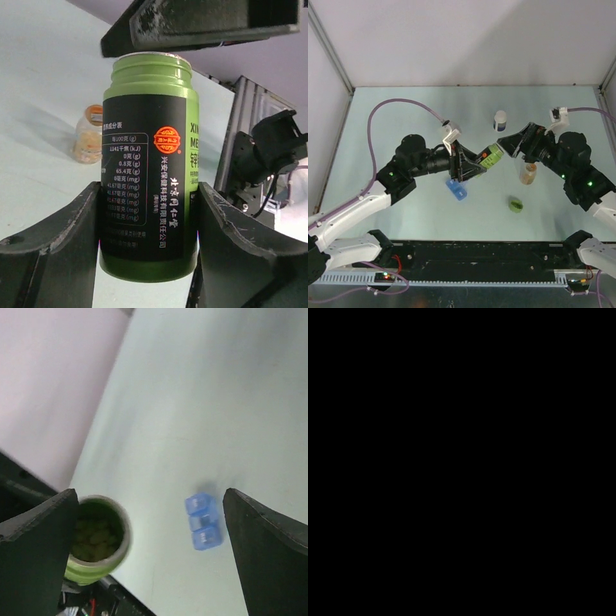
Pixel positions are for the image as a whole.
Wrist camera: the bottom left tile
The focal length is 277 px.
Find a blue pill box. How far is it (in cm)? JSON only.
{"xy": [201, 521], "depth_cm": 43.4}
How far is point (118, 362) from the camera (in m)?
0.820
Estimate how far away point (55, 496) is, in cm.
12.8
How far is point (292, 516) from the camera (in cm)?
35.9
